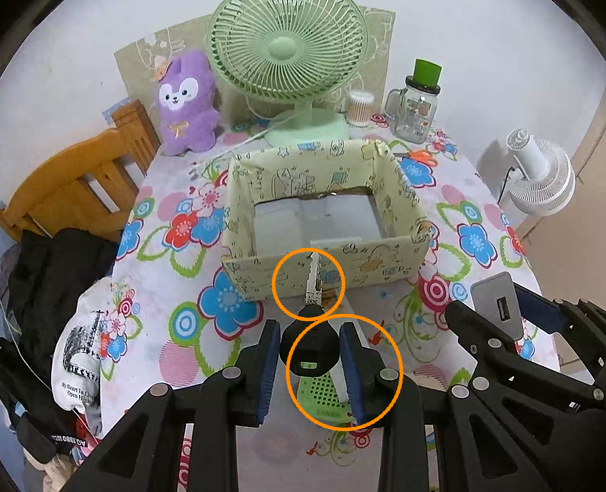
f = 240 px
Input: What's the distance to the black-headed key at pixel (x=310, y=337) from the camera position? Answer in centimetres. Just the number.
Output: 11.2
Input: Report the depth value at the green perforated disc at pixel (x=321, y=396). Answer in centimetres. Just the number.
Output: 19.7
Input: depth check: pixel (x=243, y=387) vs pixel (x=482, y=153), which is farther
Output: pixel (x=482, y=153)
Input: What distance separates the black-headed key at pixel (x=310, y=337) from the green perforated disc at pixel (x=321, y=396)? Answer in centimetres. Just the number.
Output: 13.0
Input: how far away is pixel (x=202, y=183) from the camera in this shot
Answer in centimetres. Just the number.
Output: 39.6
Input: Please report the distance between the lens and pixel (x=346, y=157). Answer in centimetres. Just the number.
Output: 29.3
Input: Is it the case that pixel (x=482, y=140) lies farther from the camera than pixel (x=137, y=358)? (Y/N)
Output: Y.
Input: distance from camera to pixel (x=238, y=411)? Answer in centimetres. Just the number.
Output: 5.8
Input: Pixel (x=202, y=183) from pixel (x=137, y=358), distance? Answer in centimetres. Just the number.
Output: 30.4
